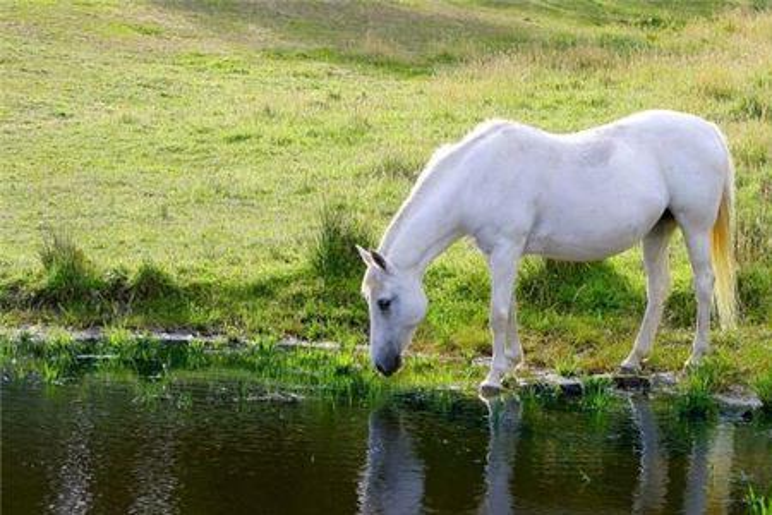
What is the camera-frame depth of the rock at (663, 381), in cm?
1086.3
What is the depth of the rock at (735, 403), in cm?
1016.4
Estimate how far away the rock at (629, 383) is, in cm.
1061.7
